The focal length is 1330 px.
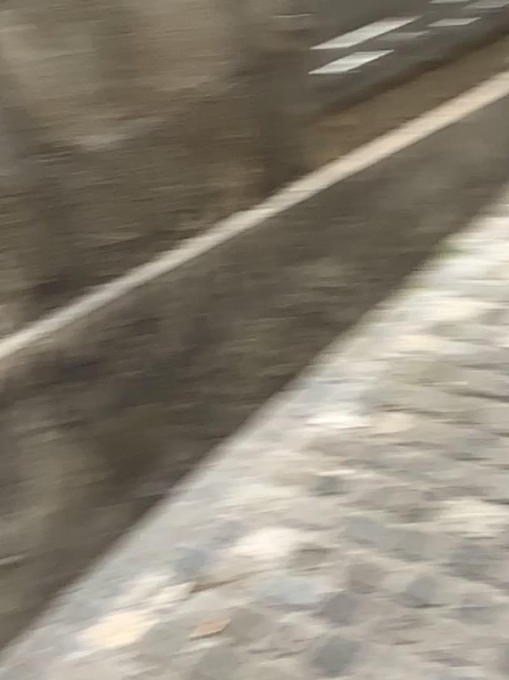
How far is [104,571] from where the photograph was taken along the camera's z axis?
2.55 meters

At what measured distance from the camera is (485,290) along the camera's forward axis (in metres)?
3.28

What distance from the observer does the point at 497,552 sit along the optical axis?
7.87 feet

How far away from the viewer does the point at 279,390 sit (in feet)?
9.77

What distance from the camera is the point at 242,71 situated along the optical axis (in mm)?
2829

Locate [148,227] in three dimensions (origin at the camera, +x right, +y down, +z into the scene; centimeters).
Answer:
(-21, -22, 263)

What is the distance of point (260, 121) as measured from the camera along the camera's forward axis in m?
2.90

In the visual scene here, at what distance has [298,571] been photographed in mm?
2443

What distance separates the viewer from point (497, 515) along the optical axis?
8.18 ft

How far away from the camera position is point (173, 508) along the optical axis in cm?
269
